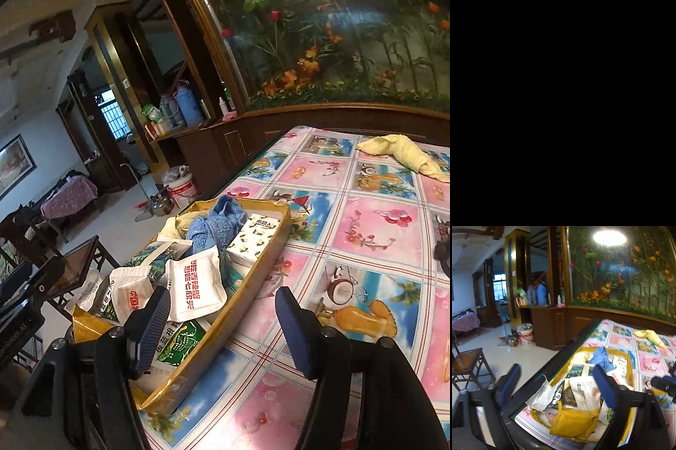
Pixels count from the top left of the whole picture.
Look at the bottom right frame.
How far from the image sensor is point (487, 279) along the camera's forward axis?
233.7cm

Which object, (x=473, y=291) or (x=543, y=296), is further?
(x=473, y=291)

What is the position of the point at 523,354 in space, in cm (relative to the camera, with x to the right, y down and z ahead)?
(-66.8, 28.0, 166.3)

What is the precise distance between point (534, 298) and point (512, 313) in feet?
2.457

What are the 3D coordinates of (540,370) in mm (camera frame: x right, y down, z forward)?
(-76, 105, 326)

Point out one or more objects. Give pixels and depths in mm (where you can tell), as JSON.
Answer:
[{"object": "flower panel", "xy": [618, 277], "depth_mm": 1072}, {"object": "wooden chair", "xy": [460, 357]}, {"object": "blue towel", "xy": [601, 358], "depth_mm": 275}]

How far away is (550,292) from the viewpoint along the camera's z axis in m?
1.549

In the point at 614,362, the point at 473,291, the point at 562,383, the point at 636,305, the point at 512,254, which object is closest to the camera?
the point at 562,383

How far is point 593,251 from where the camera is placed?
1037 mm

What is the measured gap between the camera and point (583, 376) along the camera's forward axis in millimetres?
189

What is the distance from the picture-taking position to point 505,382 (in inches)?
2.91

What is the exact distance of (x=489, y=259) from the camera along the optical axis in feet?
6.822

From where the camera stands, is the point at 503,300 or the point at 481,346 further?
the point at 503,300

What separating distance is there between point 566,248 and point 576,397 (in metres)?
1.728

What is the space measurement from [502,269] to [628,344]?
453.1 centimetres

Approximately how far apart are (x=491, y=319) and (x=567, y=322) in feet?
8.846

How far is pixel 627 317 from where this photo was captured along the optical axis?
1166 millimetres

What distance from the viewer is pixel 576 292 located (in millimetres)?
1448
